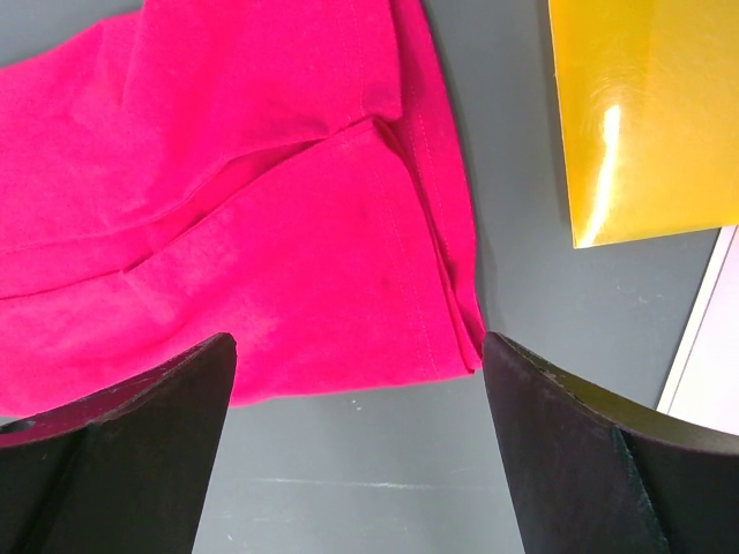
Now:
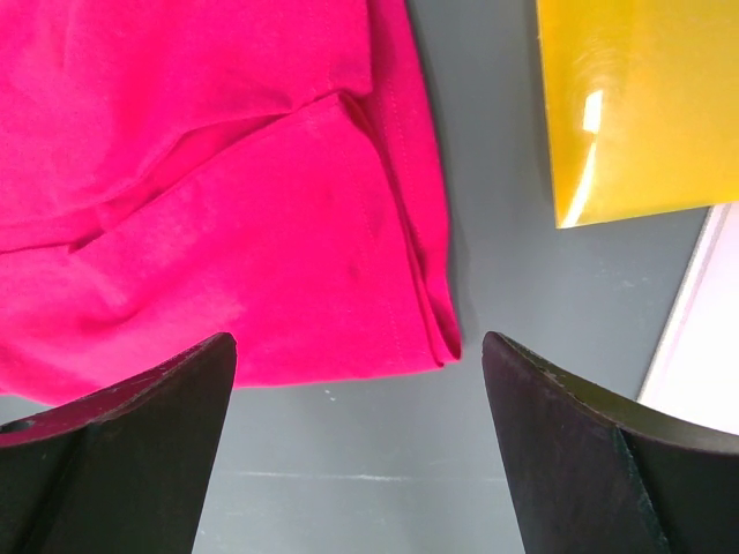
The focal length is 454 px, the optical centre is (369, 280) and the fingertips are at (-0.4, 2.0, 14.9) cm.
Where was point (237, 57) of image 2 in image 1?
[278, 89]
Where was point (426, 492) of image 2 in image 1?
[447, 500]
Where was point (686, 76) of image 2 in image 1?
[692, 110]
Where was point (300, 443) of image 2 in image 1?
[328, 451]
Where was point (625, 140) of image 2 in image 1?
[636, 166]
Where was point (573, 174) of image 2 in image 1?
[588, 197]
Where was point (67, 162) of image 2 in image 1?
[119, 186]
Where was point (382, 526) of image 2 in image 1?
[403, 534]
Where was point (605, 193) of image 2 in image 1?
[619, 215]
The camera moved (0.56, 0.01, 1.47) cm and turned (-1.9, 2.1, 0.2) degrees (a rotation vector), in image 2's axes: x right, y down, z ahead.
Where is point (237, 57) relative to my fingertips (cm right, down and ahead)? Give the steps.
In image 1: (278, 89)
Lens distortion: small, but the point shifts too little to triangulate reliably
Estimated depth ≈ 18.3 cm
Right of the camera = (x - centre x) * depth / focal length = (237 - 369) * 18.3 / 454 = -5.3 cm
Down from the camera = (y - centre y) * depth / focal length = (57 - 280) * 18.3 / 454 = -9.0 cm
Offset = (right, down, depth) - fingertips = (-5.3, -9.0, 18.3) - (-0.4, 2.0, 14.9) = (-4.9, -11.0, 3.4) cm
Between the fingers? no
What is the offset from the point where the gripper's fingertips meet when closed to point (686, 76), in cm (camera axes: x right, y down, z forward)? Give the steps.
In image 1: (692, 110)
Lens distortion: small
With the camera's turn undone = (692, 110) rotated by (1.9, -2.1, -0.2) degrees = (671, 96)
Shift in y = 96 - 76 = 20 px
Pixels from centre = 96 - 280 = -184 px
Depth = (focal length * move down - pixels from centre * move ahead) / shift = (454 * 0.01 - (-184) * 1.47) / 20 = (4.54 - (-270.48)) / 20 = 275.02 / 20 = 13.8 cm
Right of the camera ≈ 9.8 cm
Down from the camera ≈ -6.3 cm
Offset = (right, down, depth) - fingertips = (9.8, -6.3, 13.8) - (-0.4, 2.0, 14.9) = (10.2, -8.3, -1.1) cm
Between the fingers? no
